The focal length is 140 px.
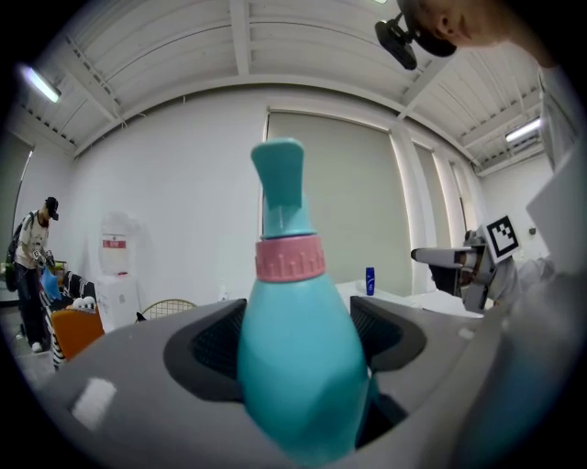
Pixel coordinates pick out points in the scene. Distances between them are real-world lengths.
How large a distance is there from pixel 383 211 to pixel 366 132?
1007 mm

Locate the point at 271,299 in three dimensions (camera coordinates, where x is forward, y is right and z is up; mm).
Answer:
(61, -11, -31)

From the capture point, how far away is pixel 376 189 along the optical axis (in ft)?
4.077

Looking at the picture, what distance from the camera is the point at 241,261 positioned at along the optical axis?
0.826 meters

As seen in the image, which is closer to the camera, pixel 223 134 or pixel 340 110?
pixel 223 134

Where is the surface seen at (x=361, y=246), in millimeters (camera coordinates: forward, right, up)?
(1142, 577, -125)

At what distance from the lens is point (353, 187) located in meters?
1.200

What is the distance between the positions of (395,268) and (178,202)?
195.7 cm

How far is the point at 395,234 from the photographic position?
1.215 metres

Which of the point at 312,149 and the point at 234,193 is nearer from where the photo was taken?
the point at 234,193

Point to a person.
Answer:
(32, 267)

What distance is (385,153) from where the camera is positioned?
134.1 centimetres

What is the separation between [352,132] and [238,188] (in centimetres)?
139.5

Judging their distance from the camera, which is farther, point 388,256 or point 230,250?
point 388,256

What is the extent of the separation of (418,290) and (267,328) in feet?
5.907

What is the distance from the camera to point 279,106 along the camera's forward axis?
1.137 metres

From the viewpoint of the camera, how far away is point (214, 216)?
2.747ft

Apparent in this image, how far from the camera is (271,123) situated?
1.165m
